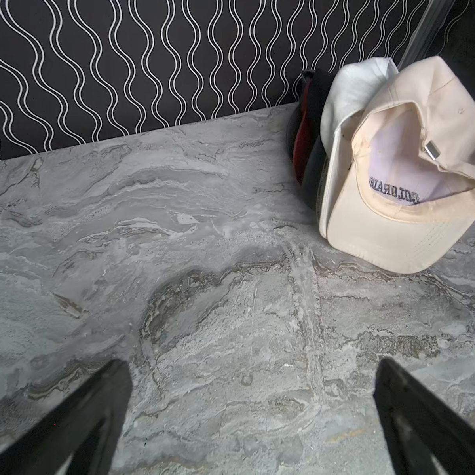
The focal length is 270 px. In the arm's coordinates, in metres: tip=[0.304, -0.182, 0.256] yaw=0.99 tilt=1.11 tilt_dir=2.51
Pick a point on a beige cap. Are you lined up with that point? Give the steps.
Beige cap: at (420, 185)
Going straight down, the gripper lands at: (230, 416)
Gap right in the image ≈ 0.264 m
Gap up in the image ≈ 0.259 m
Image right, in the arm's axes = (cos(yaw), sin(yaw)) = (cos(0.99), sin(0.99)) = (0.549, 0.836)
Image up, in the arm's axes = (-sin(yaw), cos(yaw)) = (-0.836, 0.549)
Move = gap right × image right + gap up × image up = 0.264 × (0.549, 0.836) + 0.259 × (-0.836, 0.549) = (-0.072, 0.363) m
New position = tip + move = (0.304, -0.182) + (-0.072, 0.363) = (0.232, 0.181) m
Distance to move = √((-0.072)² + 0.363²) = 0.370 m
Lined up (within 0.02 m)? 0.370 ≥ 0.02, so no
